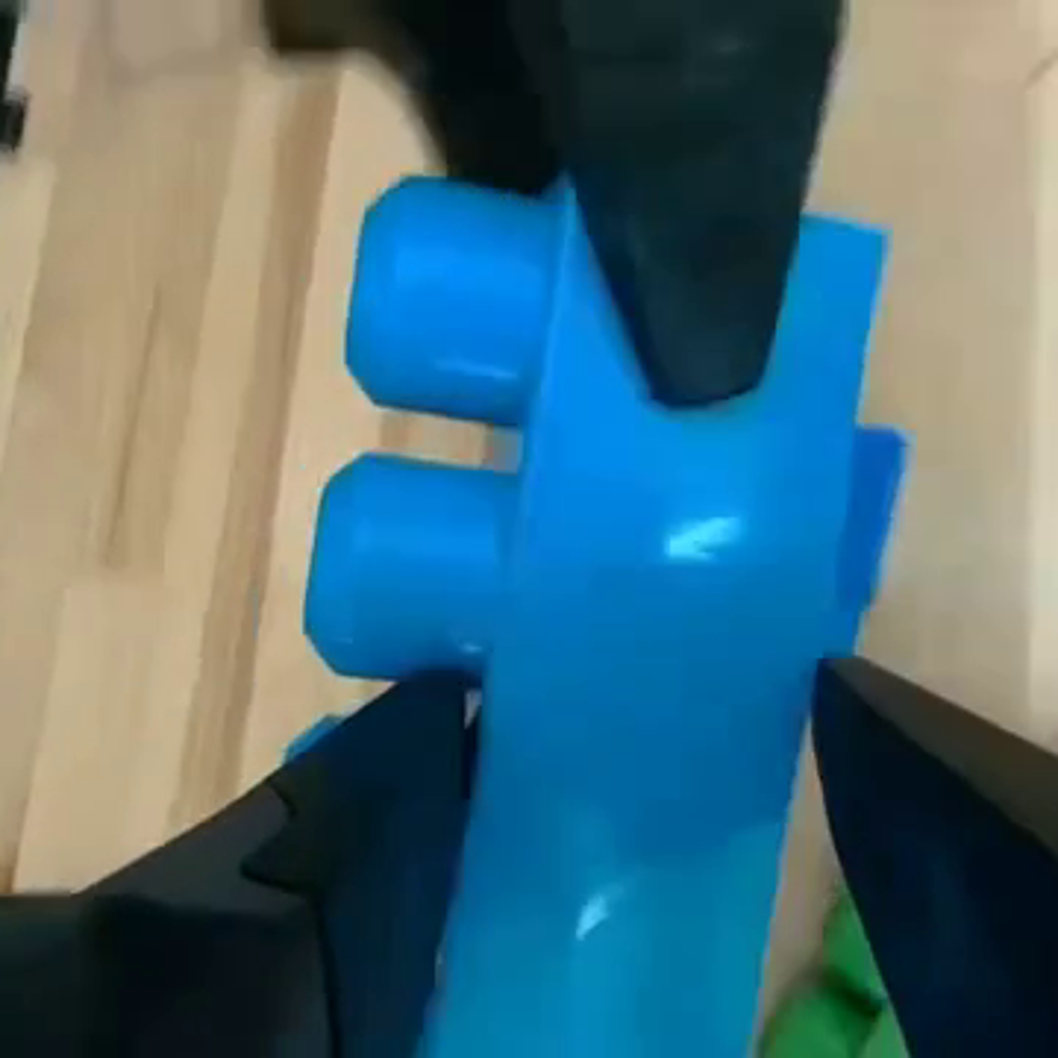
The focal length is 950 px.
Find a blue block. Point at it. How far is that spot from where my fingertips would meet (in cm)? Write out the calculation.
Where the fingertips would meet: at (639, 695), depth ≈ 10.9 cm
Blue block: at (636, 574), depth ≈ 10.2 cm
Ahead = object depth − fingertip depth = 10.2 − 10.9 = -0.7 cm
Right of the fingertips ≈ -0.1 cm
Down from the fingertips ≈ -1.4 cm
Straight-line distance = √(ahead² + right² + down²) = √((-0.7)² + (-0.1)² + (-1.4)²) = 1.6 cm
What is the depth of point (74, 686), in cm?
34.9
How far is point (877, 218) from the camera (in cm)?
27.7
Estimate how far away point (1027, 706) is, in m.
0.24
